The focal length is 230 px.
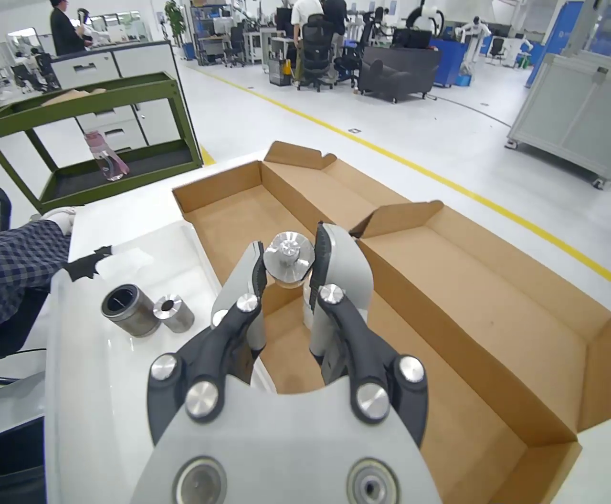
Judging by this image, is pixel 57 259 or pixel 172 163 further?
pixel 172 163

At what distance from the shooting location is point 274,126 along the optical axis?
8.093 ft

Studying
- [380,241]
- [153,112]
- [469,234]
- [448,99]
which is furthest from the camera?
[448,99]

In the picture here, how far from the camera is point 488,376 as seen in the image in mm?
240

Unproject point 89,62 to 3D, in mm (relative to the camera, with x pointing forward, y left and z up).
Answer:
(1242, 1271, 1071)

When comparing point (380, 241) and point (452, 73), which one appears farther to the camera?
point (452, 73)

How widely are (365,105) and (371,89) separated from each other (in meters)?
0.445

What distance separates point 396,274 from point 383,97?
12.205ft

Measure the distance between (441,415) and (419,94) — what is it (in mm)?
4173

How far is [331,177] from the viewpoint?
617mm

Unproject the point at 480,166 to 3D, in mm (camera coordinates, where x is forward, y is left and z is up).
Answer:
(1782, -1474, 605)

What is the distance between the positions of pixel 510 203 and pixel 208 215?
1878 millimetres

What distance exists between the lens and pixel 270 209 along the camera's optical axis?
1.696 feet

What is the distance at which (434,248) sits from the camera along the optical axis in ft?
1.270

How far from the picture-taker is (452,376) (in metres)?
0.273

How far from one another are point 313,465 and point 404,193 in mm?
1706

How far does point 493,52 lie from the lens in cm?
414.8

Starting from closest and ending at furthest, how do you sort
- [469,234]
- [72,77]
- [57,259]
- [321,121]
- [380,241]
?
[380,241] < [469,234] < [57,259] < [72,77] < [321,121]

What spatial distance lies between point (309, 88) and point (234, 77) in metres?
1.792

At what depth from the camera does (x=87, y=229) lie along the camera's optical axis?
498 mm

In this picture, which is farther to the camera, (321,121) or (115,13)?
(115,13)

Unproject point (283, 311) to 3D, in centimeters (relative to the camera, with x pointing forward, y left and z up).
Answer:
(34.5, 2.6, -10.8)

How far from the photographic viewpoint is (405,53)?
8.497 feet
